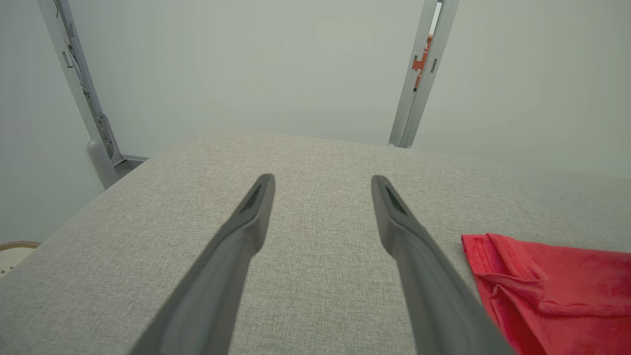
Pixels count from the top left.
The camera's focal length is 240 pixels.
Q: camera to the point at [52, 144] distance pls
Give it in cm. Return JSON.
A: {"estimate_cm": 52.6}
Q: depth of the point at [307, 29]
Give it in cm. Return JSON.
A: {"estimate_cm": 63.1}
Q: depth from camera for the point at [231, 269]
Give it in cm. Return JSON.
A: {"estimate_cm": 6.7}
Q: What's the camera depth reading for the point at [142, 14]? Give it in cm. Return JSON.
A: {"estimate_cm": 63.8}
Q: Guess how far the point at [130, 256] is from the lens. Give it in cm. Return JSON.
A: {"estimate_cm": 21.7}
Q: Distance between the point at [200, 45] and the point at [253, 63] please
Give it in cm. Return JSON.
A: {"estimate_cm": 15.7}
